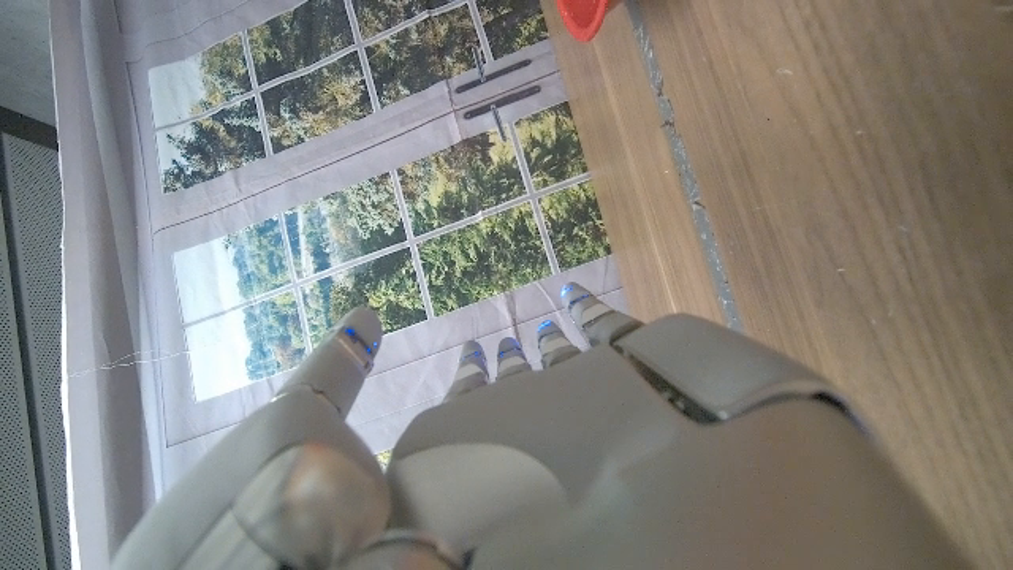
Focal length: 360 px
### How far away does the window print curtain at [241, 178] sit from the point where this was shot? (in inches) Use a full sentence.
The picture puts the window print curtain at [241, 178] at a depth of 23.5 inches.

